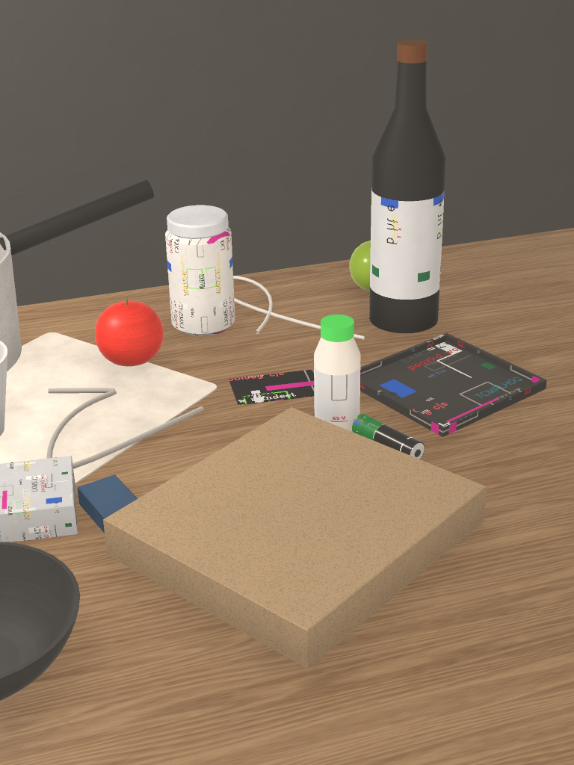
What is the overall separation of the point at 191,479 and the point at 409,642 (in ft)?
0.763

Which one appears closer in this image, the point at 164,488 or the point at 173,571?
the point at 173,571

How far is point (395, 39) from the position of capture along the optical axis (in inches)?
64.92

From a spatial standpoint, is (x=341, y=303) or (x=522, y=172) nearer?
(x=341, y=303)

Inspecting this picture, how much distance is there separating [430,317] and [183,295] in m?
0.267

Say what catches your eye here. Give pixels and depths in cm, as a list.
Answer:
- jar (200,270): 122.2 cm
- bottle (407,205): 119.3 cm

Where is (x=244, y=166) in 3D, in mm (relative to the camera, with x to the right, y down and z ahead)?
(-60, -308, 1667)

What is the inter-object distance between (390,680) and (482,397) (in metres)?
0.402

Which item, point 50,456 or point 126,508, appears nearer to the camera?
point 126,508

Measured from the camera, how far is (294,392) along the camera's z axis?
114.9cm

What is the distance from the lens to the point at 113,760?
2.414ft

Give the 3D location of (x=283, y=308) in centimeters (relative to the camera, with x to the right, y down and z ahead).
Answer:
(-0.4, -8.4, 132.5)

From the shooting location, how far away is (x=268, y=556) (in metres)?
0.861

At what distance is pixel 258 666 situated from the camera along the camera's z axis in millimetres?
809

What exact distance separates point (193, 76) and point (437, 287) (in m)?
0.537

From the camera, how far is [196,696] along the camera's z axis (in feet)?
2.572

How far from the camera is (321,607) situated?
0.808 meters

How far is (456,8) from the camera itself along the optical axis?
1.656 meters
